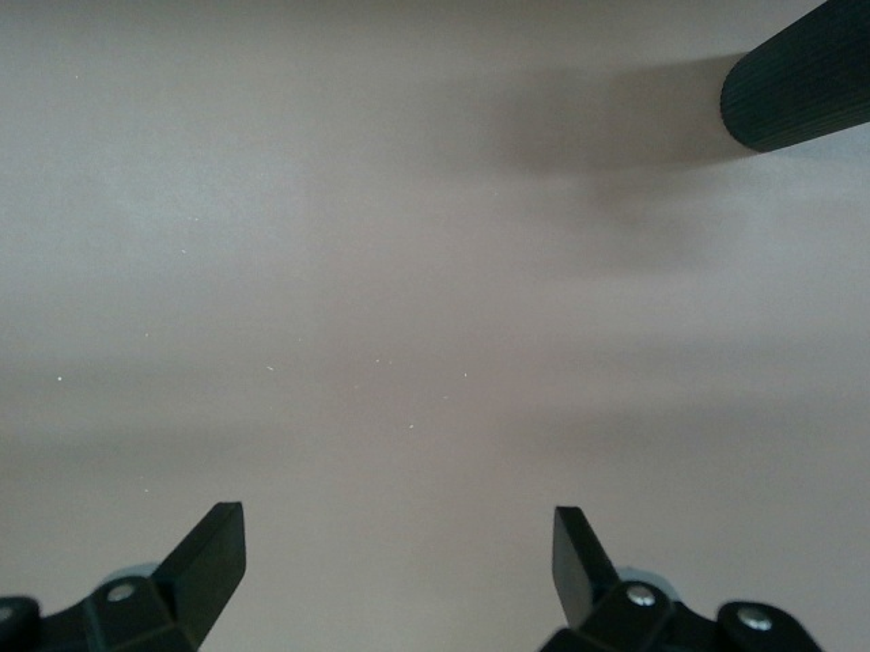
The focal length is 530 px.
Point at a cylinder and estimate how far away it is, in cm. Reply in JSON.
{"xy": [804, 74], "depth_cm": 36.9}
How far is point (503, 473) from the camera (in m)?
0.56
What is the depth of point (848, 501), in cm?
56.0
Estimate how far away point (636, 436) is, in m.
0.55
